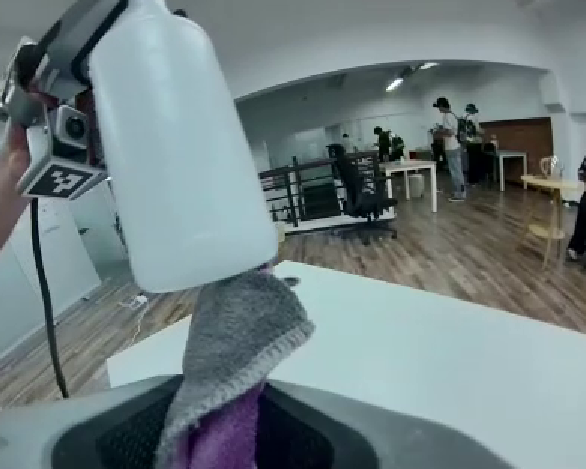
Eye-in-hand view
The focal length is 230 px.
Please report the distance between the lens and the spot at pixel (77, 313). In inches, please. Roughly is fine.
78 in.
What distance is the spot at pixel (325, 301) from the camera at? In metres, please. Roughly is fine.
0.51 m.
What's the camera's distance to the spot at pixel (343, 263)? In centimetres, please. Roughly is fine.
242 cm.
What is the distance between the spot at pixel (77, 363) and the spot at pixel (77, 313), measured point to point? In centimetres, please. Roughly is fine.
133 cm.
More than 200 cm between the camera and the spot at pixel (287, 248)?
Yes.
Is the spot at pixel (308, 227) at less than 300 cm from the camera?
No.
